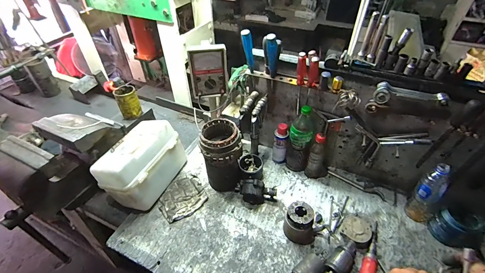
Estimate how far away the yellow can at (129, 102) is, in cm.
96.8
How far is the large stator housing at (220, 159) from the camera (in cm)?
82.8
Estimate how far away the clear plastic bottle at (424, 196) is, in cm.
71.6
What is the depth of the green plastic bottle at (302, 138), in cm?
85.1
